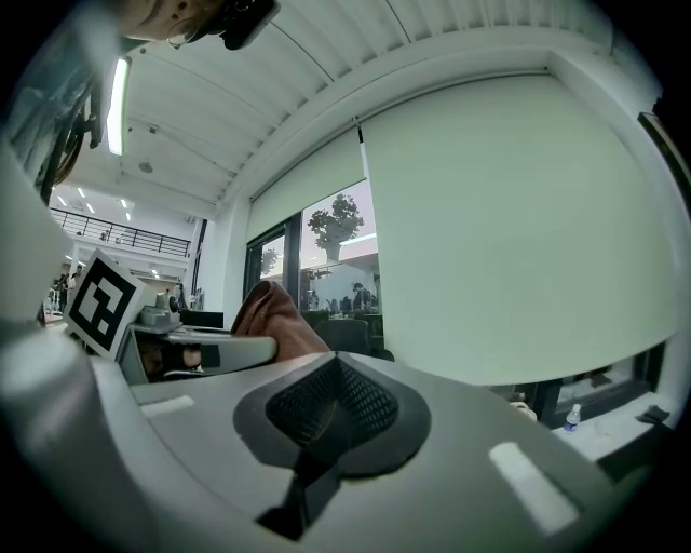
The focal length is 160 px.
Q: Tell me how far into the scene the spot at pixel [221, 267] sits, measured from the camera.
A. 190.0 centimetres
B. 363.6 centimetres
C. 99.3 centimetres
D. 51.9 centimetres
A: A
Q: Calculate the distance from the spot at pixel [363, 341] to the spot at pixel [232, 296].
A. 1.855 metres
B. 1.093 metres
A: A
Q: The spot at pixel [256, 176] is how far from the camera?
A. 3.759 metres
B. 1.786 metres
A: B
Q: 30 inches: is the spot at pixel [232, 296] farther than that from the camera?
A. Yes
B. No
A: A
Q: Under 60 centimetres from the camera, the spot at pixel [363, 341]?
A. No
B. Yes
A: A
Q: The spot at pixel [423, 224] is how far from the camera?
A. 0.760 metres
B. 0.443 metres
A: A
